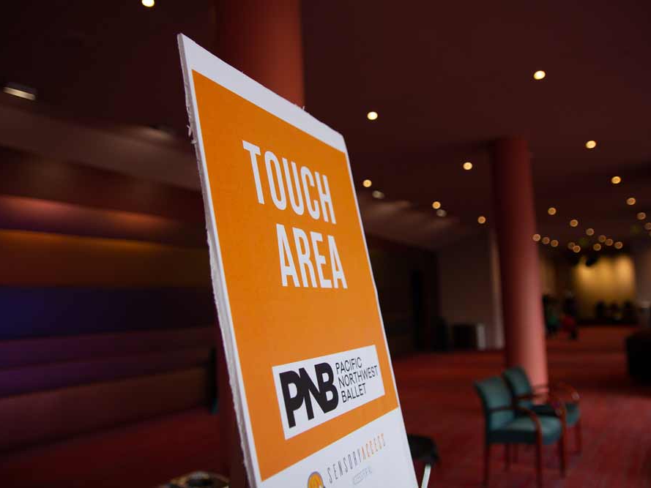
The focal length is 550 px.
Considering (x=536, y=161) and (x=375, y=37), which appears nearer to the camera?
(x=375, y=37)

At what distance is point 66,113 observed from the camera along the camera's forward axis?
6647 mm

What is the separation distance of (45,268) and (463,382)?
7.84 meters

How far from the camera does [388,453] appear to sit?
162 centimetres

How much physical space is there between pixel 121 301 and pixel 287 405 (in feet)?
24.4

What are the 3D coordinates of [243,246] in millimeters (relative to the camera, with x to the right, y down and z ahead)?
(-178, 6, 1200)

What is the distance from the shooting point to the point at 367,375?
1.61 meters

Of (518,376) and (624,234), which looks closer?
(518,376)

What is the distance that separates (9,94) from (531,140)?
682 centimetres

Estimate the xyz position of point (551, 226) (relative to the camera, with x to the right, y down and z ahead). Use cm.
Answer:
(764, -59, 1862)

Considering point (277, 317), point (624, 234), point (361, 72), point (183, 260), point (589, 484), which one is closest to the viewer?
point (277, 317)

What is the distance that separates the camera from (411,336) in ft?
58.4

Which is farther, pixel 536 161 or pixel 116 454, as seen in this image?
pixel 536 161

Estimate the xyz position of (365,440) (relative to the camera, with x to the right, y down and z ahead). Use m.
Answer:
(0.11, 0.54, 1.51)

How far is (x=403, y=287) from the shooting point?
17.5 meters

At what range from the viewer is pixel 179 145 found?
320 inches

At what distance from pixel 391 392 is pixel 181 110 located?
545 cm

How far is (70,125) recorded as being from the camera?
6.97 metres

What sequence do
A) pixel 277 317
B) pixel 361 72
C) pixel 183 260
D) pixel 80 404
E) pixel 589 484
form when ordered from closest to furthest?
1. pixel 277 317
2. pixel 589 484
3. pixel 361 72
4. pixel 80 404
5. pixel 183 260

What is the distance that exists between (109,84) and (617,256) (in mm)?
28431

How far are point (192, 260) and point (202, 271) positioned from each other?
313mm

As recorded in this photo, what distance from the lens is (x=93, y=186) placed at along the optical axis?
24.6 ft

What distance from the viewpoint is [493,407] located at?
16.1 feet
